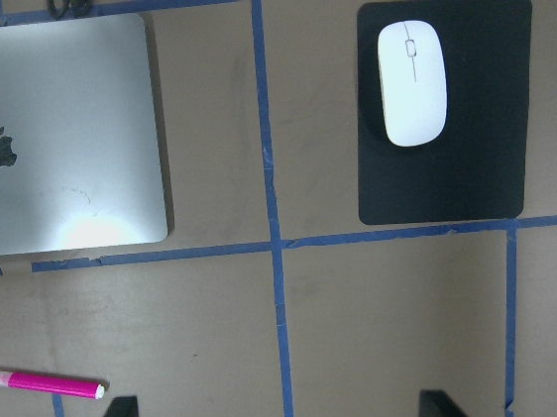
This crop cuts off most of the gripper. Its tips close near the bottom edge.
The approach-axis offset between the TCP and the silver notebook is 30.0cm.
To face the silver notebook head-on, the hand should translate 20.6cm left and 9.8cm up.
